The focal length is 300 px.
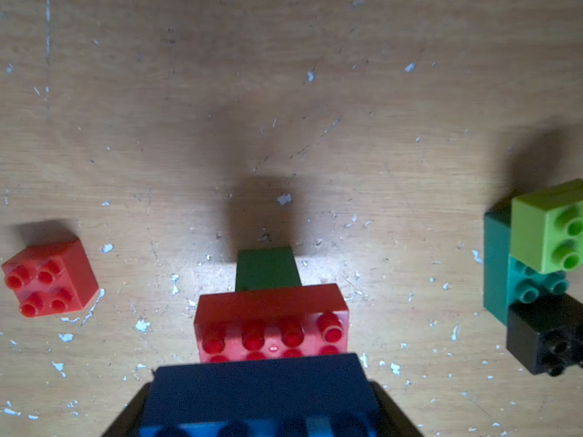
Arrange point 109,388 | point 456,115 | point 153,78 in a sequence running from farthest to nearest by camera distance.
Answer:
1. point 109,388
2. point 456,115
3. point 153,78

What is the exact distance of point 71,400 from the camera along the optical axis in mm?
188

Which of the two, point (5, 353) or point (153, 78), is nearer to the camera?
point (153, 78)

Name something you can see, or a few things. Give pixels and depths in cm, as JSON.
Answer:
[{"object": "green brick", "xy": [266, 267], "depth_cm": 15.2}, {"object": "red oblong brick", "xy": [272, 322], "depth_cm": 11.3}]

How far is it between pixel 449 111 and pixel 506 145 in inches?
1.48

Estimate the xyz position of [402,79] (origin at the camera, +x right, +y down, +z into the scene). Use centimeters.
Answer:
(5.1, -6.1, 14.9)

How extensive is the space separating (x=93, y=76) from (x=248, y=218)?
0.096 metres

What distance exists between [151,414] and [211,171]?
0.351 feet

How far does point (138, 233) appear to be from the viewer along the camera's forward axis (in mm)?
154

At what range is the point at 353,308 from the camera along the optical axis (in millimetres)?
194

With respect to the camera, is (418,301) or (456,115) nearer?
(456,115)

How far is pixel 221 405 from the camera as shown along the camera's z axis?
68 mm

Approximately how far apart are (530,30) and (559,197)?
0.237ft

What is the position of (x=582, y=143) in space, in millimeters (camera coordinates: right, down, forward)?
(150, -36, 176)

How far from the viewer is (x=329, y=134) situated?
15.2 cm

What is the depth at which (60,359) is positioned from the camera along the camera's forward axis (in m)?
0.175

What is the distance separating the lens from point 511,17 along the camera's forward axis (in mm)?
148

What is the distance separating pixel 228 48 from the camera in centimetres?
13.2
